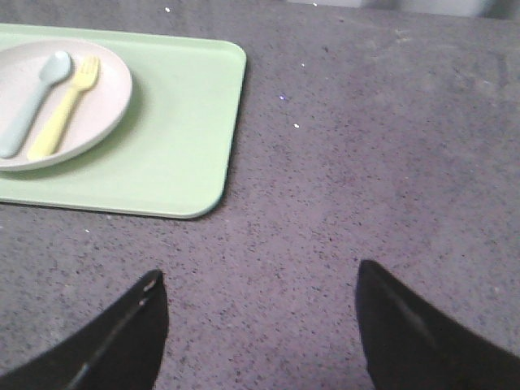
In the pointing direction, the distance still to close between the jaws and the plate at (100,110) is 355 millimeters.
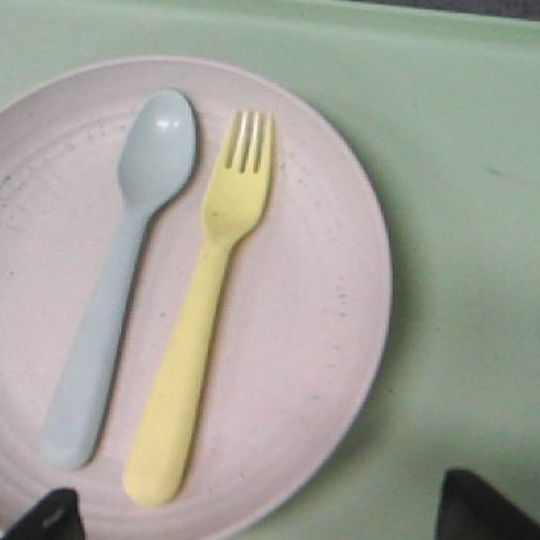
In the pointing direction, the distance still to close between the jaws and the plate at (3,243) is 222 millimeters.
